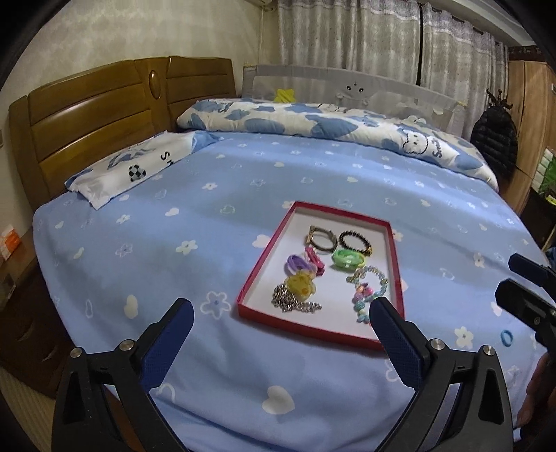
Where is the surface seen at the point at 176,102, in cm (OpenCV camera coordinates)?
(-65.7, -85.4, 103.9)

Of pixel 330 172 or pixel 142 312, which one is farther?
pixel 330 172

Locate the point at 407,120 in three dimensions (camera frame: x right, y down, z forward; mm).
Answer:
(923, -862, 1205)

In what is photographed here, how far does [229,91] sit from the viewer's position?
1.471 meters

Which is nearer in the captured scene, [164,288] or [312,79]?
[164,288]

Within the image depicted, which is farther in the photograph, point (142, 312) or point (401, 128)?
point (401, 128)

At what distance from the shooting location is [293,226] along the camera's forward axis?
43.8 centimetres

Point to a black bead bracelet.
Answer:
[354, 242]

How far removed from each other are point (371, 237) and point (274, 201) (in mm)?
245

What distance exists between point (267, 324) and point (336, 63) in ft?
8.168

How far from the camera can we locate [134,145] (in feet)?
2.814

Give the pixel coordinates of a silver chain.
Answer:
[295, 303]

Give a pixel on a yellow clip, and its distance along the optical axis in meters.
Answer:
(301, 283), 0.291 meters

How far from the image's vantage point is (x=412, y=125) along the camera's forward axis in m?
1.032

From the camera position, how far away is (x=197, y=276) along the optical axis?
319mm

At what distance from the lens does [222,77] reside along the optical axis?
134.0 cm

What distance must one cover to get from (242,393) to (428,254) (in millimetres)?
426

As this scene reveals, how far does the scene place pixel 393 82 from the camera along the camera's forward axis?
45.18 inches

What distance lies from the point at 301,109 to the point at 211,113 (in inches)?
21.37

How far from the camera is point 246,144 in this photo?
90.2cm

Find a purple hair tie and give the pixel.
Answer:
[295,263]

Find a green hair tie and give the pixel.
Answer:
(346, 259)

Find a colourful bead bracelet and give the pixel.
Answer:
(367, 289)
